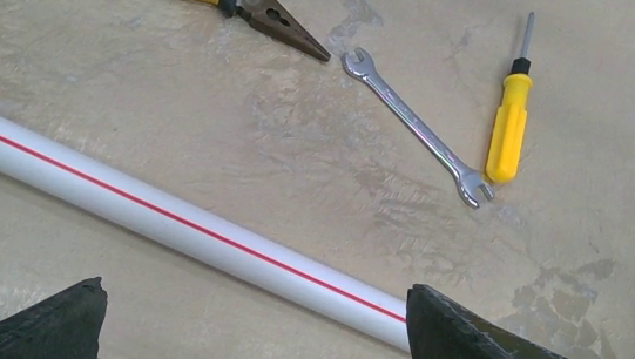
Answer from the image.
How far apart are point (362,171) and point (365,75) in real space, point to point in cm? Leave out the unit.
7
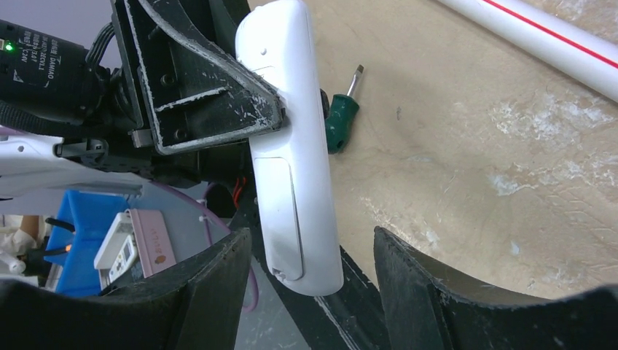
How far apart are point (95,194) and point (39,154) in real space, point to point in cm? Leave out the unit.
44
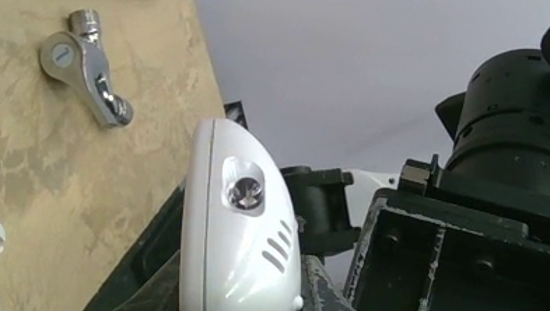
How far apart are point (73,161) and point (38,156) in real space, point to point in cm? Leave out the unit.
4
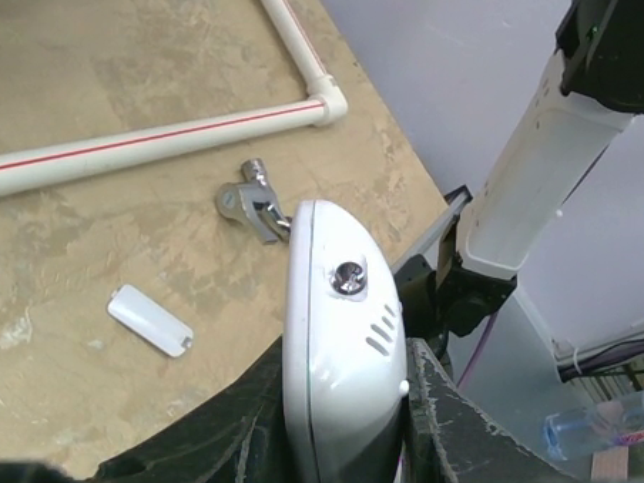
How far apart are point (86,60) and point (13,298) in real space, point to point in cm? Leave out the unit.
21
